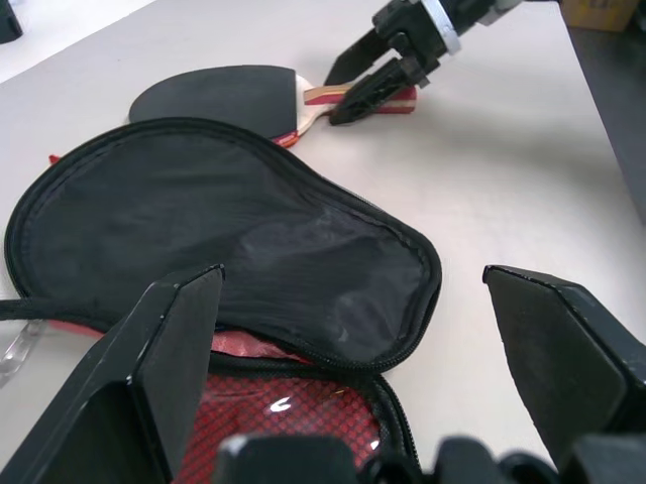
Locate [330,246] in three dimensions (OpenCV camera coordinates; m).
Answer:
(0.004, 0.002, 0.234)

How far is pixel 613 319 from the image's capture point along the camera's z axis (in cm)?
6.9

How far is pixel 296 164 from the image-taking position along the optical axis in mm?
270

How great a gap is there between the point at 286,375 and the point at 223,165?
161mm

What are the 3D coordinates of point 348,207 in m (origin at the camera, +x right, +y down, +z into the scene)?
(0.016, -0.023, 0.251)

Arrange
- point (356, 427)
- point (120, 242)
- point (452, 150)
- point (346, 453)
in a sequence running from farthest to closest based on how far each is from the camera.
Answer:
point (452, 150) → point (120, 242) → point (356, 427) → point (346, 453)

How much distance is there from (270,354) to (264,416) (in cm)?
2.5

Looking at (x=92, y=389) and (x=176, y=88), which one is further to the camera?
(x=176, y=88)

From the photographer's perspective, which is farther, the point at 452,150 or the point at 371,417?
the point at 452,150

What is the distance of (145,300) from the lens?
0.241 feet

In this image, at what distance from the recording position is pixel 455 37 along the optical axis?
0.289 metres

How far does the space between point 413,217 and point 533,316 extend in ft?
0.637

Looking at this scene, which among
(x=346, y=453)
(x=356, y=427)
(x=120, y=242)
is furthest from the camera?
(x=120, y=242)

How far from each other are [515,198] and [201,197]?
0.710 ft

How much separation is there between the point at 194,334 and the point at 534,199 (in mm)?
271

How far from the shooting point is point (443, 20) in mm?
284

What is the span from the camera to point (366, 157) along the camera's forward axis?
31.5cm

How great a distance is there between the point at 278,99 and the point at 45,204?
191 mm

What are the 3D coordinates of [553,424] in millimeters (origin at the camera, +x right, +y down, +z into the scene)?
(43, 34, 74)

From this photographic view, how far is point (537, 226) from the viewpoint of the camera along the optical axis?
264 mm

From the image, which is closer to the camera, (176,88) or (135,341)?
(135,341)

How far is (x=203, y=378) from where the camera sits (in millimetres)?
88

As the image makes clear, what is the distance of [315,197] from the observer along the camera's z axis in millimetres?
257
